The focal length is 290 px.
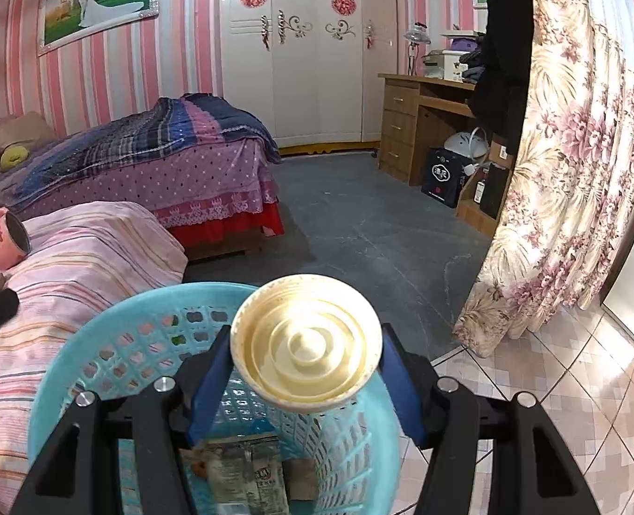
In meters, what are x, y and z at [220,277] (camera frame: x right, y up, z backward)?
(-0.355, -0.076, -1.019)

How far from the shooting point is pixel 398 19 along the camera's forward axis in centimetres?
191.1

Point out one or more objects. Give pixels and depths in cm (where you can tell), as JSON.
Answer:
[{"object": "wooden desk", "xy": [421, 124], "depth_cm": 158.5}, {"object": "floral curtain", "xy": [574, 180]}, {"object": "crumpled wrapper", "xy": [248, 483], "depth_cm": 23.9}, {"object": "cream paper cup", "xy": [306, 348], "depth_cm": 10.7}, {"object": "blue basket", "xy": [85, 367], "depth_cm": 16.4}, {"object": "plaid blanket", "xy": [173, 143], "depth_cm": 76.6}]

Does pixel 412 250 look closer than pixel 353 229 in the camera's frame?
Yes

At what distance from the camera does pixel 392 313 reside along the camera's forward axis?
0.89 metres

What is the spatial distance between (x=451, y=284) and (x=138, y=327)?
40.66 inches

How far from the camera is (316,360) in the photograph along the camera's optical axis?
10.3 centimetres

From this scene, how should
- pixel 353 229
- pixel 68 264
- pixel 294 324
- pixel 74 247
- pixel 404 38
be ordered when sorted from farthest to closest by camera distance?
pixel 404 38 > pixel 353 229 > pixel 74 247 > pixel 68 264 > pixel 294 324

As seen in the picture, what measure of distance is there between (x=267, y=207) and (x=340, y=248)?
38.5 cm

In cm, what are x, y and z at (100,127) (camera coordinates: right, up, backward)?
(-149.7, 90.3, -142.1)

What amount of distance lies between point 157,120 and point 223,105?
48.0 cm

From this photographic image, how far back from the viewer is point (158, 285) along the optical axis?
42.8 centimetres

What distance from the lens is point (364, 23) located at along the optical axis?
72.71 inches

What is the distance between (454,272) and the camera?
1061mm

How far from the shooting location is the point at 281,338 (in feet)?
0.35

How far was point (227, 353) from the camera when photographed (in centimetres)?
10.0

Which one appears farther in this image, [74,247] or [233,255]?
[233,255]

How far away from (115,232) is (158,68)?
2.58 m
